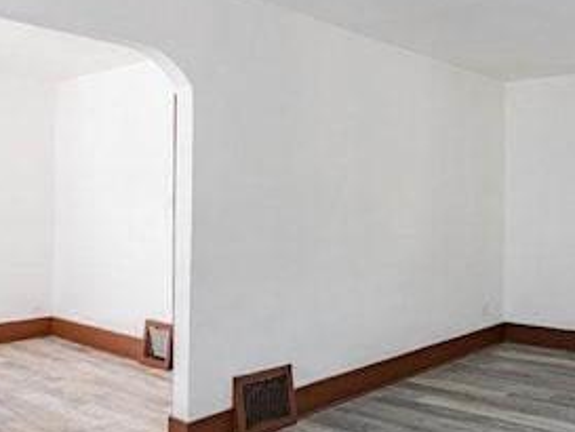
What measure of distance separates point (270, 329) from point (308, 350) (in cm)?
37

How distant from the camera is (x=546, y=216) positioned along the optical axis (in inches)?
223

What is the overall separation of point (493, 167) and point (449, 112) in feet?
2.88

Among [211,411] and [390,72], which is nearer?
[211,411]

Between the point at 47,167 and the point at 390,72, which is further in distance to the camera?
the point at 47,167

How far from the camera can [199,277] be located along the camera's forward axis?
359 cm

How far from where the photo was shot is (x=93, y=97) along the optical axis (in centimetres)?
661

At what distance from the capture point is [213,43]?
3.67m

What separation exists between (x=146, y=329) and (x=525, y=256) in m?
3.42

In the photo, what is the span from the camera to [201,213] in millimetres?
3591

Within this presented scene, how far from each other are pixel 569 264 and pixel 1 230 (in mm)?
5330

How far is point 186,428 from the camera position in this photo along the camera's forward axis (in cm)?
351

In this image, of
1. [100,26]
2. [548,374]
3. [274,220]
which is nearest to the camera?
[100,26]

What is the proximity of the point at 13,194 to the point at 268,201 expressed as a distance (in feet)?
12.6

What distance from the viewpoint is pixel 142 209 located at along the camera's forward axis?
5.94m

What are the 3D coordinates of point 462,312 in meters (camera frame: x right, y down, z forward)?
(1.53, 0.84, 5.47)

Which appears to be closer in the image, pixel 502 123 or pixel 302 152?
pixel 302 152

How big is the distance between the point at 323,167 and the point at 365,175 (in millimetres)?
445

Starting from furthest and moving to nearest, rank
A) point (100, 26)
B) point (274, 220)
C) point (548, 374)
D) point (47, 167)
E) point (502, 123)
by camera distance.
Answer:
point (47, 167), point (502, 123), point (548, 374), point (274, 220), point (100, 26)

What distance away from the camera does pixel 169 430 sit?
3675mm

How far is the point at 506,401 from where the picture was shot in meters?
4.14

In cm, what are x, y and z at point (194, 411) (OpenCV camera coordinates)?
(-46, 102, 354)

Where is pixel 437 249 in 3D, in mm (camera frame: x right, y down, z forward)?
(1231, 276, 5182)
